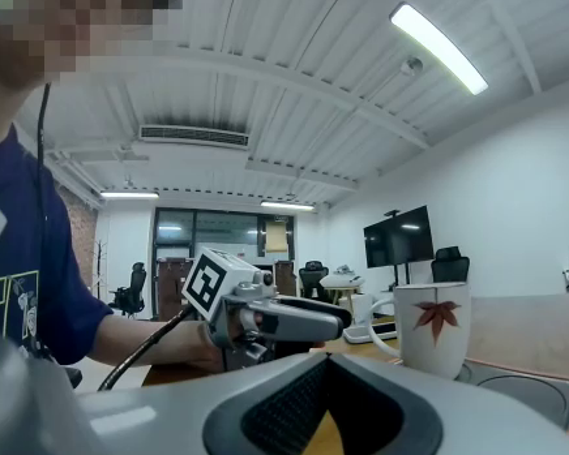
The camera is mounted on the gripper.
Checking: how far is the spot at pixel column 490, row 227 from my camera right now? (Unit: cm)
155.1 cm.
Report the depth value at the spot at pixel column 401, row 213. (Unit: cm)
293.9 cm.
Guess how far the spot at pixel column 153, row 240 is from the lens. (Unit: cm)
445.3 cm.
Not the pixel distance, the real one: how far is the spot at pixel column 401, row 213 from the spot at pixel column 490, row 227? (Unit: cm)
147.0 cm.
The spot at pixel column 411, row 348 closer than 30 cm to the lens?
Yes.
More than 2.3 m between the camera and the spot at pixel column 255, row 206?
Yes.
